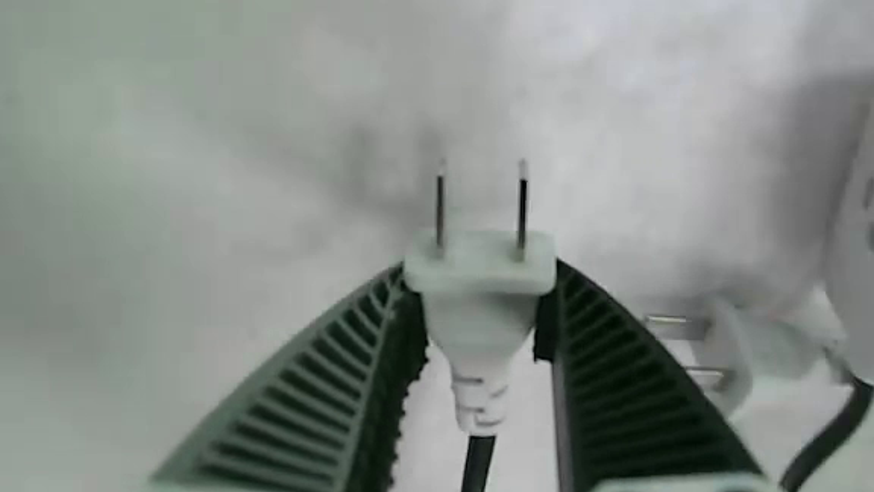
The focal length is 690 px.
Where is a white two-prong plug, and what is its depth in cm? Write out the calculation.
Location: (480, 283)
Opposite edges: (404, 263), (535, 312)
Apparent size = sqrt((535 - 404)^2 + (312 - 263)^2) = 140 px
Actual size ≈ 2.4 cm
Depth = focal length * actual size / apparent size = 690 * 2.4 / 140 = 11.8 cm
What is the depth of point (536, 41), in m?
0.105
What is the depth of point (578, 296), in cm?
11.5
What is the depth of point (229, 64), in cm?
10.8
